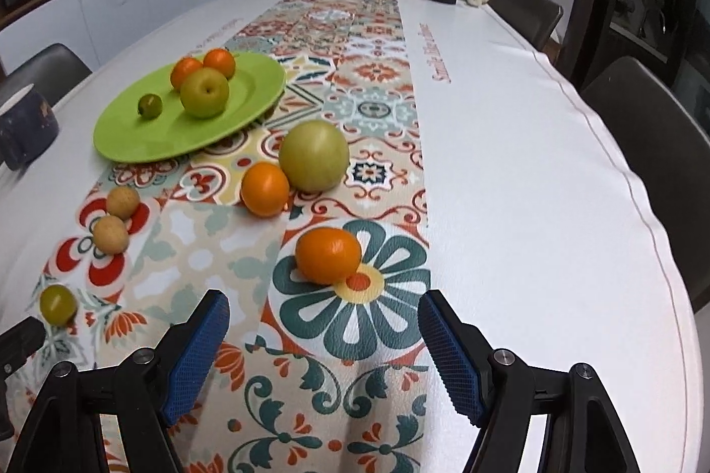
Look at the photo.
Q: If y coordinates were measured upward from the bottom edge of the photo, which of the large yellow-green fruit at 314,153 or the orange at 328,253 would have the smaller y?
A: The orange
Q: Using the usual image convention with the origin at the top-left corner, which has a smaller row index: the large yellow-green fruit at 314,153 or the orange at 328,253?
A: The large yellow-green fruit
